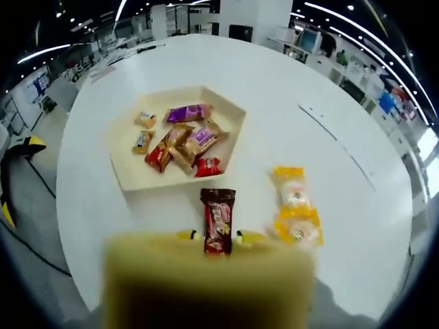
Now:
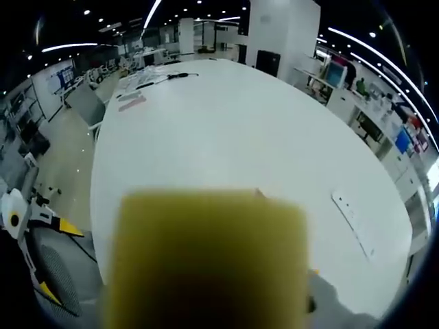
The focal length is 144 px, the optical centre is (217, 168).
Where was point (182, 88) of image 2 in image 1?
[150, 57]
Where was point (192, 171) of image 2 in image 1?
hidden
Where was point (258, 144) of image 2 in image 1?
[214, 73]
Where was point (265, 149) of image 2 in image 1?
[220, 74]
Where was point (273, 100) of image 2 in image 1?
[235, 51]
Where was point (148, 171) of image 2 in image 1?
[110, 106]
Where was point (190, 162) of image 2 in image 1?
[146, 90]
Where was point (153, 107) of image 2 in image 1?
[122, 71]
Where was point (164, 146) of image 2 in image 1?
[127, 88]
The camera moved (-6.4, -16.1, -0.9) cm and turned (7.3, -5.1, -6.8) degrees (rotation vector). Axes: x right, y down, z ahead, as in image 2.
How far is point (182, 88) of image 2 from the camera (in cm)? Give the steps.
Same point in image 1: (150, 57)
Lens distortion: too large to triangulate
Depth ≈ 64.5 cm
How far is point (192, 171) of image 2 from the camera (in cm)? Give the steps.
Same point in image 1: hidden, so can't triangulate
Depth ≈ 32.9 cm
